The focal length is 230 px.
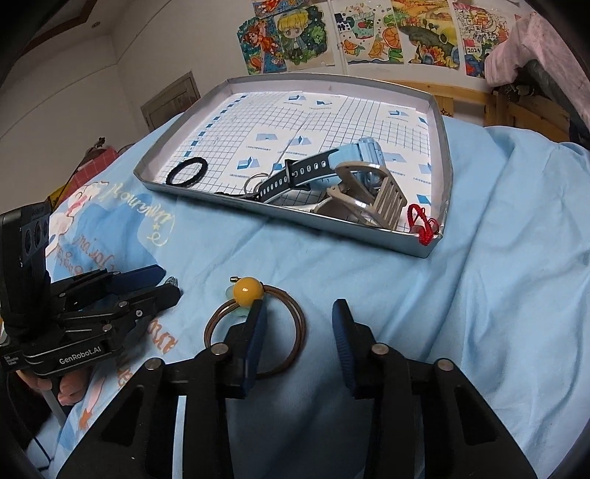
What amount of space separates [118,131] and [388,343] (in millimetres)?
2754

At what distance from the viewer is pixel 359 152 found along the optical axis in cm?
14.3

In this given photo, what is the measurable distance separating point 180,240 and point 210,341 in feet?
0.383

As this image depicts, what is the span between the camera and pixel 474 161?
18.3 cm

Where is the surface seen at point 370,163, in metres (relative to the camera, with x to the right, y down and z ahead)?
(0.043, -0.050, 0.122)

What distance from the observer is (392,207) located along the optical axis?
0.447ft

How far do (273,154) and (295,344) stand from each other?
0.199m

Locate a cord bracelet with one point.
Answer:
(295, 331)

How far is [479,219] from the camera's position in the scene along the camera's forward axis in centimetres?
14.0

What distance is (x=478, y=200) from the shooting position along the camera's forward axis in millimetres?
153

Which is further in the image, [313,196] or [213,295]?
[313,196]

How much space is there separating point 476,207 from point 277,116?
0.849ft

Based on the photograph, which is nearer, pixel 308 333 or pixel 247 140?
pixel 308 333

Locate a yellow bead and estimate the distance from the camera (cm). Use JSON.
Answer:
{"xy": [249, 290], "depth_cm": 12.3}

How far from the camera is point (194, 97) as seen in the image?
1255 millimetres

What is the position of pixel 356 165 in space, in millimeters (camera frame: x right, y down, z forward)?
(36, -50, 127)

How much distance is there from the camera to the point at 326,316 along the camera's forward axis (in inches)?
4.81

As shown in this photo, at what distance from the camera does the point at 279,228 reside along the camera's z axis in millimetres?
185

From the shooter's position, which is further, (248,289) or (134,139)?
(134,139)
